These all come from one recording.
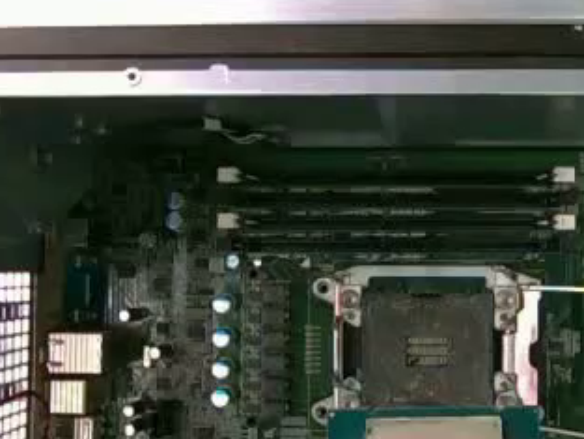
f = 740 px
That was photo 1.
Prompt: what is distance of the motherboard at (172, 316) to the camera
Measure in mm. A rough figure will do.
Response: 349

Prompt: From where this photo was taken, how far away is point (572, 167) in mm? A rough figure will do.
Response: 323

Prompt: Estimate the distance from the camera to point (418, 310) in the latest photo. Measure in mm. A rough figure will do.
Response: 328

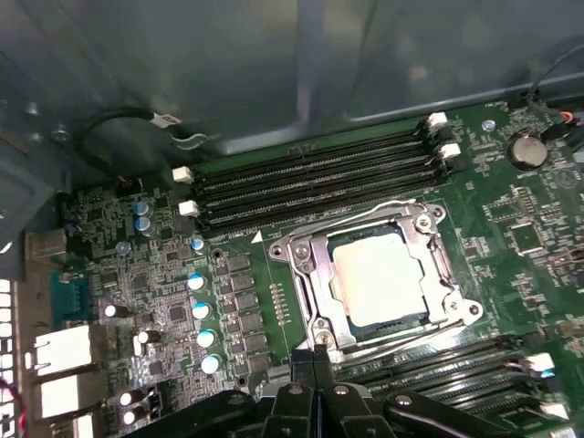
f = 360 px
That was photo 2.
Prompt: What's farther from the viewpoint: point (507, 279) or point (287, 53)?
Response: point (507, 279)

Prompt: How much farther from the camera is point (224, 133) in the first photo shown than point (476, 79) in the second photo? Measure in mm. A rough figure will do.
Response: 115

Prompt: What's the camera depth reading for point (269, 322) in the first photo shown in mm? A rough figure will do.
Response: 336

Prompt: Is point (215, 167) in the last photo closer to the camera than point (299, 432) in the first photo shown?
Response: yes

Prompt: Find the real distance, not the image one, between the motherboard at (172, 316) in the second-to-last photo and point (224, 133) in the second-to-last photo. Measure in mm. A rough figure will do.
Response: 89

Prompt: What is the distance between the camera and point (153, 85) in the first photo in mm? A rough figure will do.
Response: 200

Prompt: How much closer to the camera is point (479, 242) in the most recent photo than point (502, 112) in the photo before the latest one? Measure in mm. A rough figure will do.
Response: 57

